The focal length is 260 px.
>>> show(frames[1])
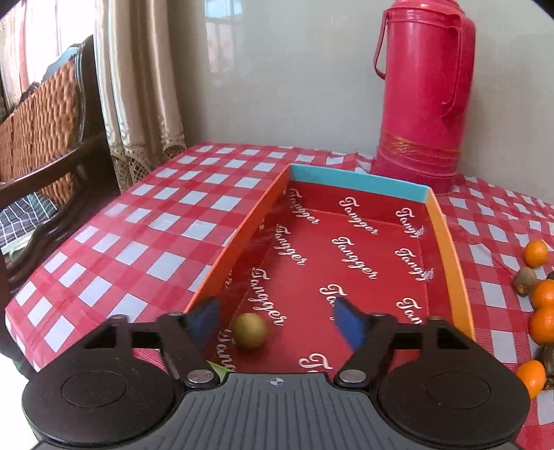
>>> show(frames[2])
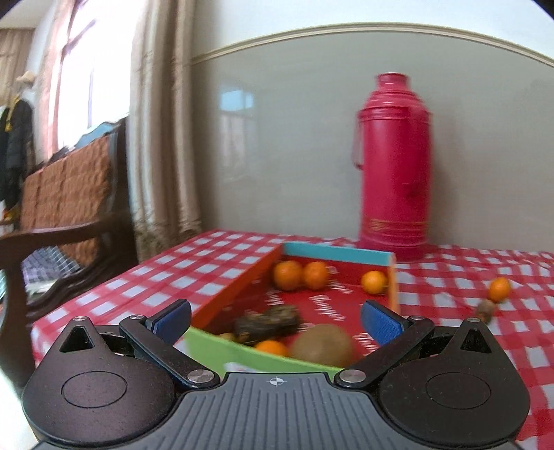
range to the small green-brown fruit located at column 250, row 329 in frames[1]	16.4 centimetres
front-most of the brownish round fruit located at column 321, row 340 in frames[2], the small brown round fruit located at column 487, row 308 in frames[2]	the brownish round fruit
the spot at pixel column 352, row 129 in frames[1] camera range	47.5 centimetres
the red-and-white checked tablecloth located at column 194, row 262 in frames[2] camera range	47.6 centimetres
